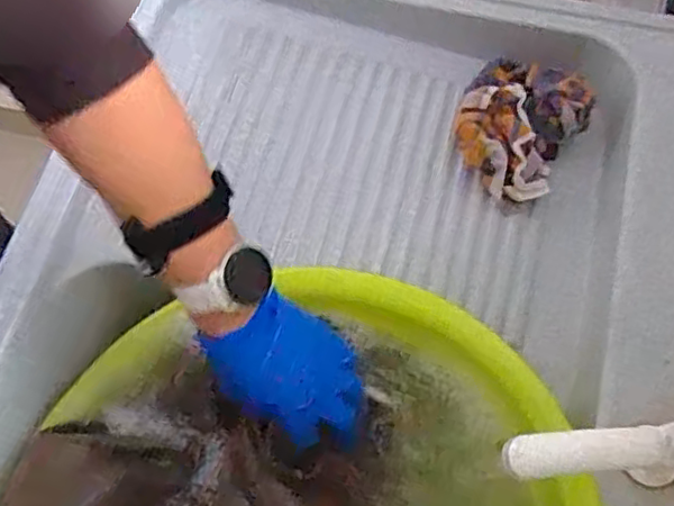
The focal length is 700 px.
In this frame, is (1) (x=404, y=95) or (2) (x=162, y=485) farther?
(1) (x=404, y=95)

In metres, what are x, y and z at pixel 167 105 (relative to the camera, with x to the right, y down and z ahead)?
(-0.100, -0.087, 0.420)

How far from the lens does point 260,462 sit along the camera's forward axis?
55.6 centimetres

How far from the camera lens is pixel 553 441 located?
0.422 m

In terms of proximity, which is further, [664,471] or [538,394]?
[538,394]

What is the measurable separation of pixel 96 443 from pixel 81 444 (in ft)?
0.035

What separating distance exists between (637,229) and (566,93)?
13.9 centimetres

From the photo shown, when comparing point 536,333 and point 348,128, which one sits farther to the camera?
point 348,128

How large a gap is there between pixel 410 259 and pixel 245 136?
19.6 cm

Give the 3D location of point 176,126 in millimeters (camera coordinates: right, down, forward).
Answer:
(-96, -76, 427)

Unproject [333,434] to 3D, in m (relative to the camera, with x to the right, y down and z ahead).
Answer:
(-0.003, 0.145, 0.560)

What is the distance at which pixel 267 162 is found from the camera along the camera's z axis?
2.185ft

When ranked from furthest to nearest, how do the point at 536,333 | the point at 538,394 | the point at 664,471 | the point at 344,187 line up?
the point at 344,187, the point at 536,333, the point at 538,394, the point at 664,471

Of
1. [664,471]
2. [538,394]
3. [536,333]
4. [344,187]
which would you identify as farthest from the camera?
[344,187]

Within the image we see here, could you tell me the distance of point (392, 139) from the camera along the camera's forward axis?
0.652 meters

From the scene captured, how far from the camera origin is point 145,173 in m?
0.426

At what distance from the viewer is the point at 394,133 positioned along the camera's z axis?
0.653 m

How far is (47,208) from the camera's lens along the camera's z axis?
1.937 feet

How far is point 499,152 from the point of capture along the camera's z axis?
0.613 meters

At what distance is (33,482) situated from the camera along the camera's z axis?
529 millimetres

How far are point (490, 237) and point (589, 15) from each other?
0.230m

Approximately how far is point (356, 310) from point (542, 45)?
0.309 meters

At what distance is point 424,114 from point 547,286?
19.6 cm
